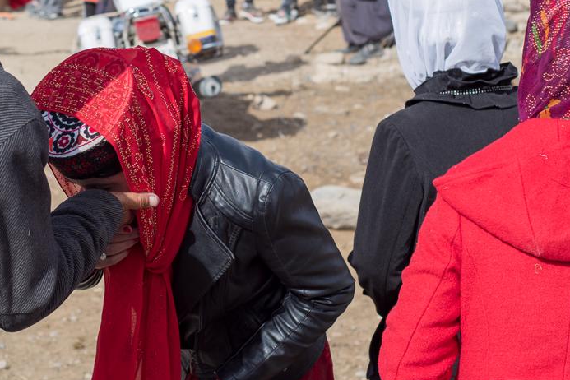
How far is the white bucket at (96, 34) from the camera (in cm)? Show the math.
Opposite edges: (76, 32), (114, 32)
Actual size: about 25.4 cm
Size in the image = 114 - 76 = 38 px
Focal length: about 1110 px
Depth = focal length * actual size / size in the image = 1110 * 25.4 / 38 = 741.9 cm
